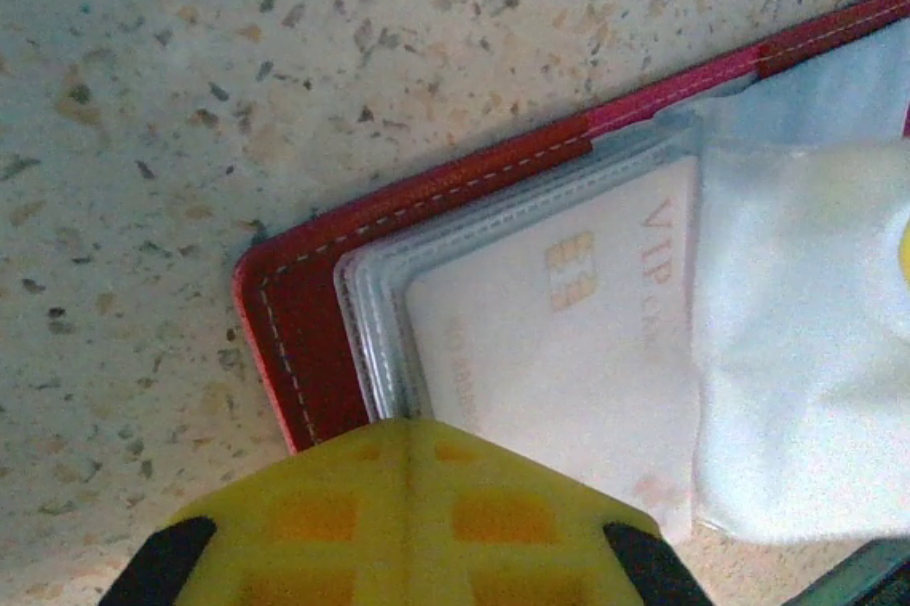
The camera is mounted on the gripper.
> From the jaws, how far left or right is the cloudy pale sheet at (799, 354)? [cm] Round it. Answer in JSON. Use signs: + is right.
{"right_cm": 8}
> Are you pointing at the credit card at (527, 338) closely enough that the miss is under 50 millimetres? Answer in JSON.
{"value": true}
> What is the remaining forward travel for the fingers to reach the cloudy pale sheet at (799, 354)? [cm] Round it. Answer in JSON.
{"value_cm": 3}
